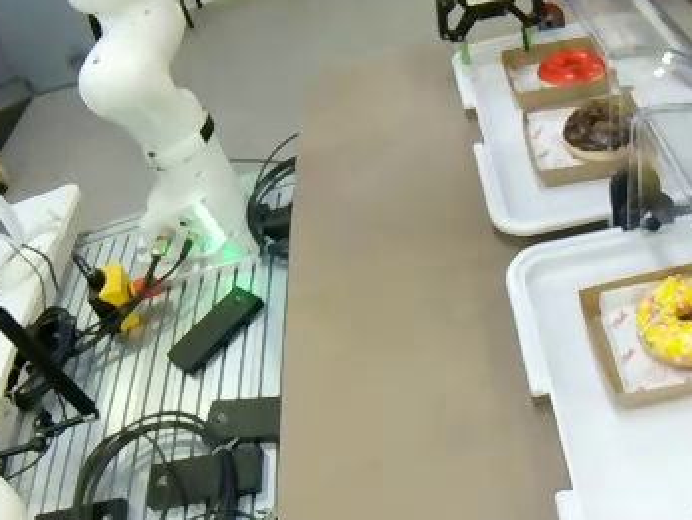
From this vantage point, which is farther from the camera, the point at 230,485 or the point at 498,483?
the point at 230,485

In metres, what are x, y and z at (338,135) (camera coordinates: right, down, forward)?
(-0.014, -0.180, 1.033)

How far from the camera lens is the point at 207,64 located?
3.702 meters

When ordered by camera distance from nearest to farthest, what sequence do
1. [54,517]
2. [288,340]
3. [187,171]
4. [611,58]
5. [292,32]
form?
1. [611,58]
2. [288,340]
3. [54,517]
4. [187,171]
5. [292,32]

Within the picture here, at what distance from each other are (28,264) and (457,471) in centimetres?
90.7

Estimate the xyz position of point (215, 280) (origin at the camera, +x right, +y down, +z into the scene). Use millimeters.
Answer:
(-204, 30, 1109)

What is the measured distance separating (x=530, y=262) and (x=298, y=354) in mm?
254

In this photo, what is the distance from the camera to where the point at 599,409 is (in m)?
0.570

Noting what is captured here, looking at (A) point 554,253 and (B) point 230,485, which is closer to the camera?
(A) point 554,253

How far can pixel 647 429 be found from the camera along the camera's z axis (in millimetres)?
541

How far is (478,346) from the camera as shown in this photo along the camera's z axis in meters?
0.671

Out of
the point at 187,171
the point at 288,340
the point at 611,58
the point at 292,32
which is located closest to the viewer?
the point at 611,58

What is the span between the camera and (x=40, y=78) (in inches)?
164.65

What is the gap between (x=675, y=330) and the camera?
572 millimetres

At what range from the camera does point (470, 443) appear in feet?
1.954

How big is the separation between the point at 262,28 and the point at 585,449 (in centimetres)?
367.0

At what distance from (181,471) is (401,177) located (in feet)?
1.499

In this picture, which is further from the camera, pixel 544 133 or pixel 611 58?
pixel 544 133

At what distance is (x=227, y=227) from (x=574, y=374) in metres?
0.679

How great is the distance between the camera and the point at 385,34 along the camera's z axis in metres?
3.310

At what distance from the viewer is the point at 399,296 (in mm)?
753

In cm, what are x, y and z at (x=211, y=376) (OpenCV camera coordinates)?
(-18.8, 15.6, 97.2)

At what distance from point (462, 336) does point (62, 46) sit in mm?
4065
